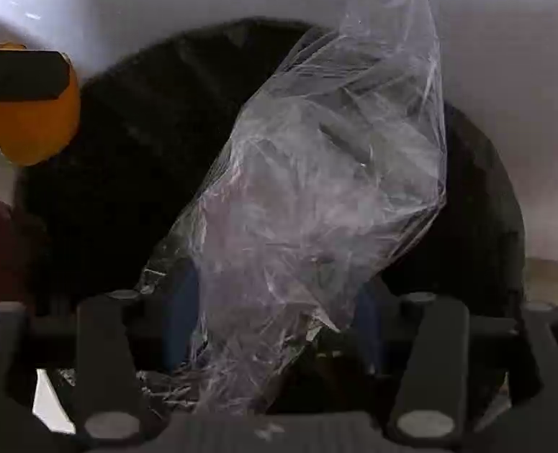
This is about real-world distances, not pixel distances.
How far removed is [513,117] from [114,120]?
0.856 feet

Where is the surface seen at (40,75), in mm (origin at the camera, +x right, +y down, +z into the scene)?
(-82, -49, 165)

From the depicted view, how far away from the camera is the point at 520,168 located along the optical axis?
0.373m

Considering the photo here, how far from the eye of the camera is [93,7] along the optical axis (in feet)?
1.094

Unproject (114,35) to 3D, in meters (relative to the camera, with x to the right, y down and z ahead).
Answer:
(-0.123, -0.139, 0.365)

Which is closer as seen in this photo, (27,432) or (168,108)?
(27,432)

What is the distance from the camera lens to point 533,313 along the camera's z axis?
8.8 centimetres

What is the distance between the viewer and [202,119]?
345mm

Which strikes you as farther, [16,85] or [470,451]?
[16,85]

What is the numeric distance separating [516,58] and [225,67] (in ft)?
0.576

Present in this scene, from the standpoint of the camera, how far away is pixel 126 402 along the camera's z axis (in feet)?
0.212

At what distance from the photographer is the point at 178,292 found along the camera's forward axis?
0.112 m

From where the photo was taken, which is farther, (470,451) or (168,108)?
(168,108)

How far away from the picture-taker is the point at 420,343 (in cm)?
8.1

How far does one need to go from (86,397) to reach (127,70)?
0.297 metres

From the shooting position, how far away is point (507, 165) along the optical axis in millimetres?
372

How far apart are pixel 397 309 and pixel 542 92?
24.3cm
